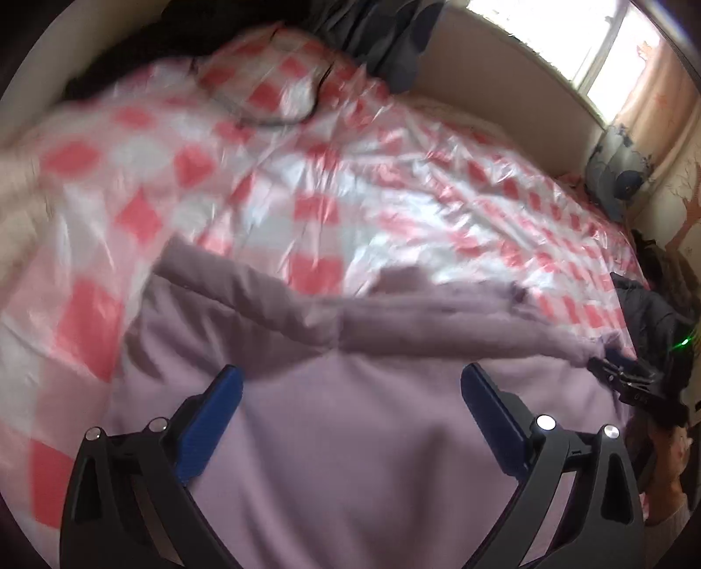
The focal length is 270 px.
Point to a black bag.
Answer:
[648,315]

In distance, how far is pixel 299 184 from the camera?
32.0 centimetres

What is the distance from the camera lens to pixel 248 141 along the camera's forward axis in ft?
1.09

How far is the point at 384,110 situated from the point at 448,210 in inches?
10.67

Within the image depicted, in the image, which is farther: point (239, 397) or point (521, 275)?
point (521, 275)

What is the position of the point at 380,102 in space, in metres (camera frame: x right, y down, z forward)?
(0.070, -0.418, 0.481)

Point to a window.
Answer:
(582,39)

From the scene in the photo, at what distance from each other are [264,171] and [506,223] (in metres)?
0.46

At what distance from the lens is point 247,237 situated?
0.799ft

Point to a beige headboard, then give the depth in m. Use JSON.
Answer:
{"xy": [503, 88], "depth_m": 0.635}

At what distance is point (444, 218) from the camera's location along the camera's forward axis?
39.9cm

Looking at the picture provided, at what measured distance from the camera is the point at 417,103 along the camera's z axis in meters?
0.64

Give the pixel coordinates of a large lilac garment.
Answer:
(350, 437)

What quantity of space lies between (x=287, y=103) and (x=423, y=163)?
284 mm

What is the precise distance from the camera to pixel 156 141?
0.20m

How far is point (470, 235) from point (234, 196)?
348 mm

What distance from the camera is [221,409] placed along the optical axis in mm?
89

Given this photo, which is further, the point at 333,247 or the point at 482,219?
the point at 482,219

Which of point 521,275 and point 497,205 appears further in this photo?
point 497,205

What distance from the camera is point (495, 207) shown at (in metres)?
0.49

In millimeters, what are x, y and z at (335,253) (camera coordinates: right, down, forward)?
(-14, -41, 271)
